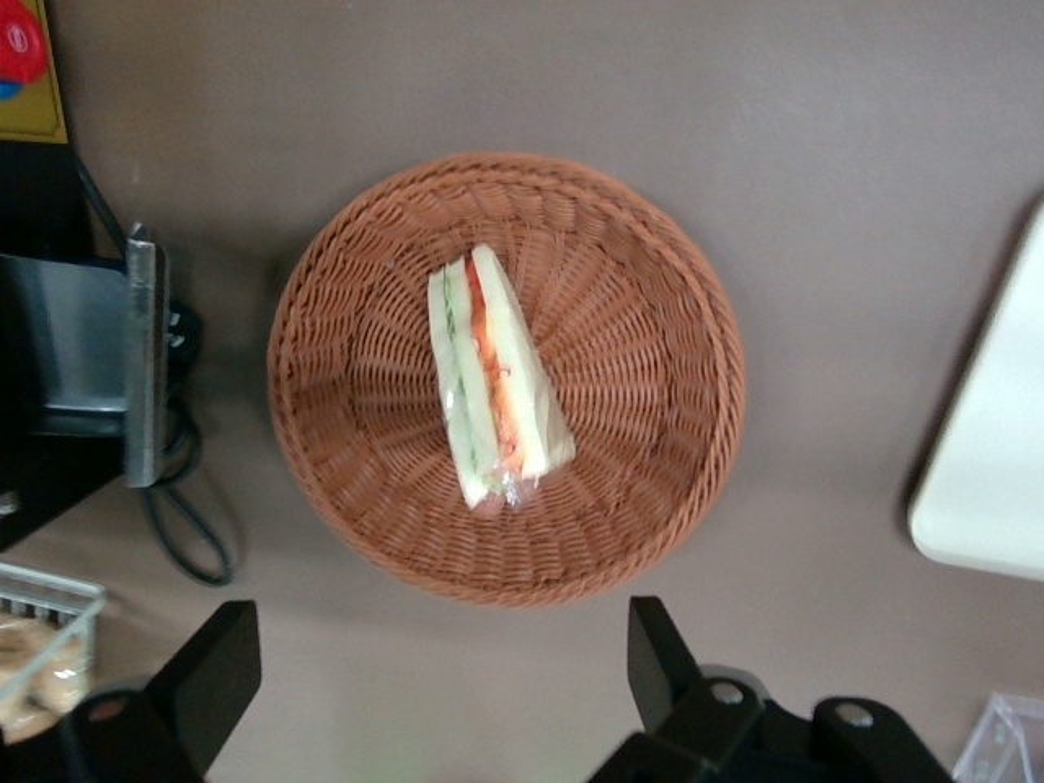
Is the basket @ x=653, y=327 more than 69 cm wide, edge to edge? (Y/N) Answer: N
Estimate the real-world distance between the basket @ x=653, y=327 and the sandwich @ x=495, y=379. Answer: 12.6 cm
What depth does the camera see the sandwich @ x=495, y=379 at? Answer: 34.2 cm
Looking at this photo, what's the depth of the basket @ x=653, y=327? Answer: 41.1 cm
